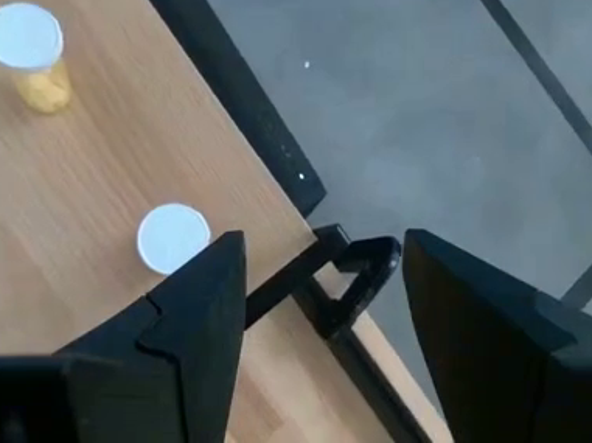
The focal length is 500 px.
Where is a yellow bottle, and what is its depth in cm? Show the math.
Location: (24, 39)
Endpoints: (14, 70), (62, 36)
Apparent size = √((62 - 14)² + (70 - 36)²) = 59 px
Physical size ≈ 2.1 cm
Distance from the camera = focal length × physical size / apparent size = 500 × 2.1 / 59 = 17.8 cm
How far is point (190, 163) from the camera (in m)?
0.257
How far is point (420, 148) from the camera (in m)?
1.488
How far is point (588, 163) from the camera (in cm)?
166.7
